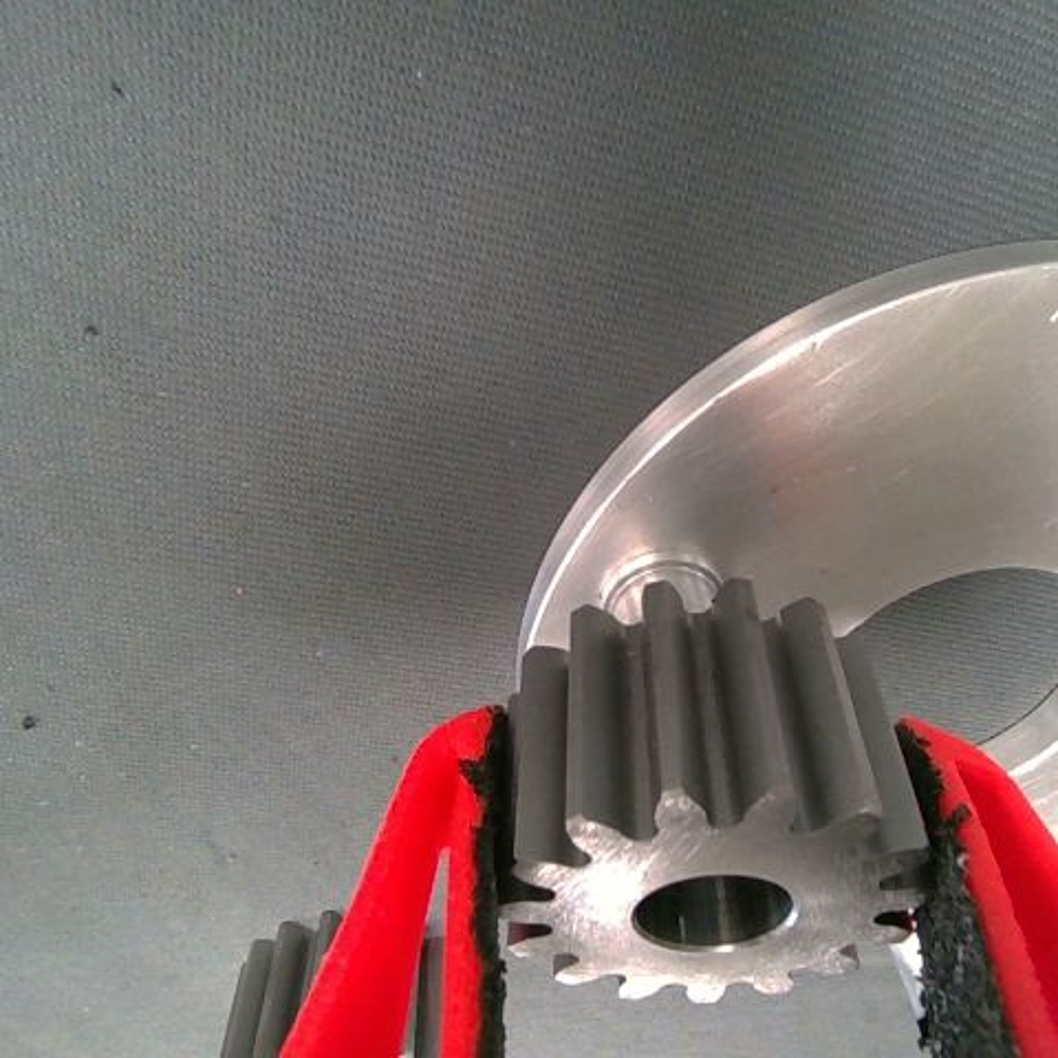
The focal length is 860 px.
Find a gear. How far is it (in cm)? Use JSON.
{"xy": [719, 825], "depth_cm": 7.3}
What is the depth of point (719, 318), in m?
0.099
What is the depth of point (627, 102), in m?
0.084
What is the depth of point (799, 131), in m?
0.087
